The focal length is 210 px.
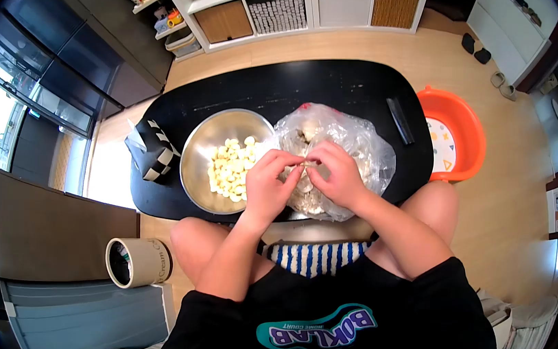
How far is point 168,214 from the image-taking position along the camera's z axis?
55.6cm

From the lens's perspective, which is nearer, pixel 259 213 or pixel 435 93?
pixel 259 213

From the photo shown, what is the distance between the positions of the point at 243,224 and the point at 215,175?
0.21 metres

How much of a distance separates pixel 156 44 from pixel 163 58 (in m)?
0.13

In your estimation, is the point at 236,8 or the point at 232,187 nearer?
the point at 232,187

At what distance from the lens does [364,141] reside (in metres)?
0.44

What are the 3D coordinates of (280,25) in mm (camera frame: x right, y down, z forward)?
(12, -941, 1098)

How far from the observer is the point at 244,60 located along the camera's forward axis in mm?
1217

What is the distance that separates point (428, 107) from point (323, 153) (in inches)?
27.07

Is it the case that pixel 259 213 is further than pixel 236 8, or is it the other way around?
pixel 236 8

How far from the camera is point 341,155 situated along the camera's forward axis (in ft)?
1.10

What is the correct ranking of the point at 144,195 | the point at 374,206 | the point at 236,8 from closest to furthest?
the point at 374,206 → the point at 144,195 → the point at 236,8

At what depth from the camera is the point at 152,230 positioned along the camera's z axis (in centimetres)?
101.5

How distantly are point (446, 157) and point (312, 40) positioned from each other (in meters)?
1.04

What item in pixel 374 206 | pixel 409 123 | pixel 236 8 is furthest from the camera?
pixel 236 8

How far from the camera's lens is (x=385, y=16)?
966 mm

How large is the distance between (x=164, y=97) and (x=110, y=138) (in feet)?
3.52

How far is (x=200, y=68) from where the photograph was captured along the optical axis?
1.26 m

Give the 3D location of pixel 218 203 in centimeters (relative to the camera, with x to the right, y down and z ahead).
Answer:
(-16.0, 7.7, 54.3)

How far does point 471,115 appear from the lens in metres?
0.54

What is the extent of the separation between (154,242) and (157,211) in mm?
463

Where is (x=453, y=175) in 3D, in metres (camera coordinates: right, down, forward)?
(0.604, 0.005, 0.546)

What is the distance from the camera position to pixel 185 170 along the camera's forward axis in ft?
1.62
